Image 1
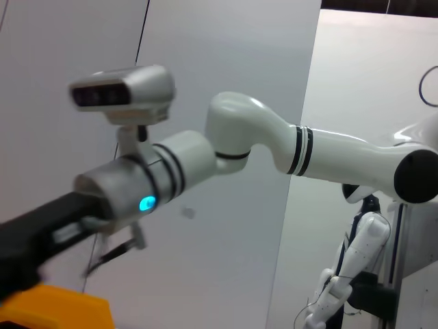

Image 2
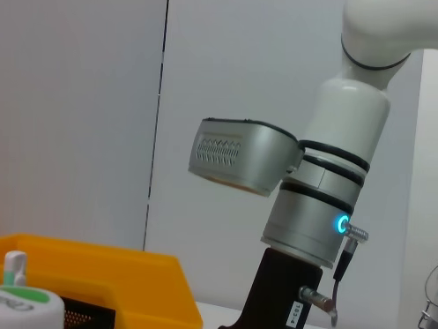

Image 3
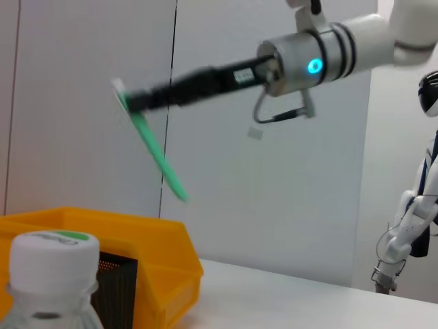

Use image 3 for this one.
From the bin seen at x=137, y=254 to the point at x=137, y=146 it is 408 mm.
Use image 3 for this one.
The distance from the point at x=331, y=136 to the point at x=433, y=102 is 1306 mm.
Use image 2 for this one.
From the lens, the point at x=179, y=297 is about 513 mm away.
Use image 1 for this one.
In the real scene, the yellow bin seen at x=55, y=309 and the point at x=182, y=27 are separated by 670 mm, point to point.
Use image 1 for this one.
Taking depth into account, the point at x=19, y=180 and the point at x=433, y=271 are 1750 mm apart.
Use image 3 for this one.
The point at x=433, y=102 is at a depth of 1826 mm.
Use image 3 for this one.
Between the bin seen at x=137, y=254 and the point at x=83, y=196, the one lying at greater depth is the point at x=83, y=196.
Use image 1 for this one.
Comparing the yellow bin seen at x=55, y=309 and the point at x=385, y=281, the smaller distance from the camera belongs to the yellow bin seen at x=55, y=309.
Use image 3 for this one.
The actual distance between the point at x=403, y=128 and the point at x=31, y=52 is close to 2241 mm.
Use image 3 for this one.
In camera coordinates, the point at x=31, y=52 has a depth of 545 mm.
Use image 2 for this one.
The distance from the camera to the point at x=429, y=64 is 2412 mm.
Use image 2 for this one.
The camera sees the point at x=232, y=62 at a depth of 829 mm.
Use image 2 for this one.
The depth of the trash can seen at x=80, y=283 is 399 mm.
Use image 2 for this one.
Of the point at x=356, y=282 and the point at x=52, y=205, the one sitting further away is the point at x=356, y=282.
